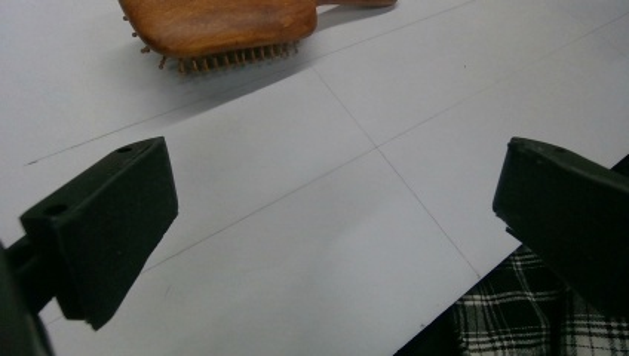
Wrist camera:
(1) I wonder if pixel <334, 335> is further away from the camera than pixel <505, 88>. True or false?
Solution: False.
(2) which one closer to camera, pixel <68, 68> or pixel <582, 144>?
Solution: Pixel <68, 68>.
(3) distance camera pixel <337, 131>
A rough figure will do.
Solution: 9 inches.
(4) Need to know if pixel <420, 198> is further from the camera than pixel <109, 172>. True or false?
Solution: True.
